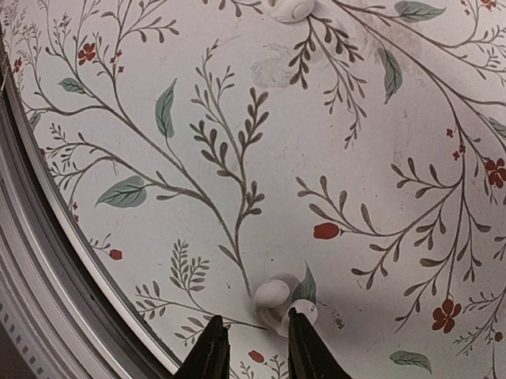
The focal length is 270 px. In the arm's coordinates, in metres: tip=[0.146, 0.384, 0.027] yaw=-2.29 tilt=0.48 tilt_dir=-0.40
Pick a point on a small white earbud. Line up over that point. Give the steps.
Small white earbud: at (285, 11)
Going straight down, the gripper lands at: (264, 306)
Error right in the image ≈ 0.014 m
Error up in the image ≈ 0.128 m
Image right, in the arm's axes = (cos(yaw), sin(yaw)) = (cos(-2.29), sin(-2.29)) = (-0.659, -0.752)
Image up, in the arm's axes = (-sin(yaw), cos(yaw)) = (0.752, -0.659)
Move = error right × image right + error up × image up = 0.014 × (-0.659, -0.752) + 0.128 × (0.752, -0.659) = (0.087, -0.095) m
New position = tip + move = (0.146, 0.384) + (0.087, -0.095) = (0.233, 0.289) m
Length of the move = √(0.087² + (-0.095)²) = 0.129 m
Lined up already (within 0.02 m)? 0.129 ≥ 0.02, so no
